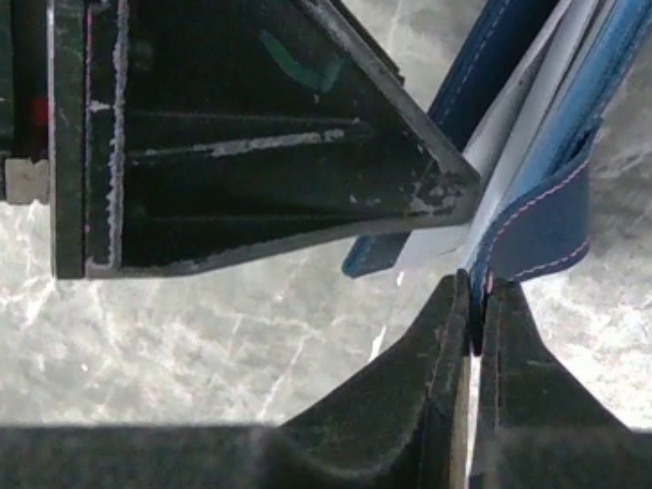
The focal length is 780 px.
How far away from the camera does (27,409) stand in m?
0.443

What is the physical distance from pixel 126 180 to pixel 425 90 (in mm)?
142

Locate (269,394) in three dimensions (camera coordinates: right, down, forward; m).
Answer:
(-0.020, 0.060, 0.332)

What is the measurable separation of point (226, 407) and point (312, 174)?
8.13 inches

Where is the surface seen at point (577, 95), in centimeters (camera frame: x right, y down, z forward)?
(5.9, -3.5, 17.4)

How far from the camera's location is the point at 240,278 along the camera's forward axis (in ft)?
1.106

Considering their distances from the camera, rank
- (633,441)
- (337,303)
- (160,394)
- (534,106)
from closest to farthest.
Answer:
1. (633,441)
2. (534,106)
3. (337,303)
4. (160,394)

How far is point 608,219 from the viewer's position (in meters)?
0.231

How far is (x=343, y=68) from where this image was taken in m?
0.152

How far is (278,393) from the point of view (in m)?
0.329

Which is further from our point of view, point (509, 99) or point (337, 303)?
point (337, 303)

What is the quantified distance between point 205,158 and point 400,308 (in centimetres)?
14.5

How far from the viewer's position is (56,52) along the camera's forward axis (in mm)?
126

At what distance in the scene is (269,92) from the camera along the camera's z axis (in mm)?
152

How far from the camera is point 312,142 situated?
0.521ft

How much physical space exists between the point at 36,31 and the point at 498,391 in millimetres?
103

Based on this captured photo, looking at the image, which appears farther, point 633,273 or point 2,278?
point 2,278

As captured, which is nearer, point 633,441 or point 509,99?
point 633,441

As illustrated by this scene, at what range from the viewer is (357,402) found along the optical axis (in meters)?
0.089

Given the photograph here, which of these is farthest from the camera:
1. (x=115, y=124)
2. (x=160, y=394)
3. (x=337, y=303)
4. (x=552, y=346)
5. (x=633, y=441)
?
(x=160, y=394)

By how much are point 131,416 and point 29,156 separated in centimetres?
25.9

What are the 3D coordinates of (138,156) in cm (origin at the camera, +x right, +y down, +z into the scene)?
(-3.3, -1.6, 15.2)
